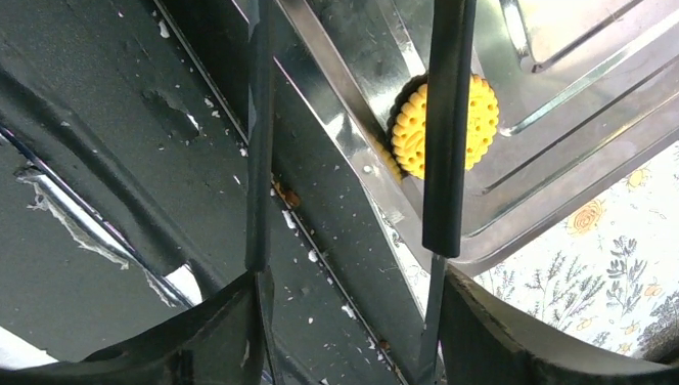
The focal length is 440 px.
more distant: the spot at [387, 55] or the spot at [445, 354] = the spot at [387, 55]
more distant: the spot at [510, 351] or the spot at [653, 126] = the spot at [653, 126]
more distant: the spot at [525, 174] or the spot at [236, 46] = the spot at [525, 174]
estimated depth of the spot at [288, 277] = 212 millimetres
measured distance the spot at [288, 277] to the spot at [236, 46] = 108 millimetres
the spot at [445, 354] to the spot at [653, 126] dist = 189 millimetres
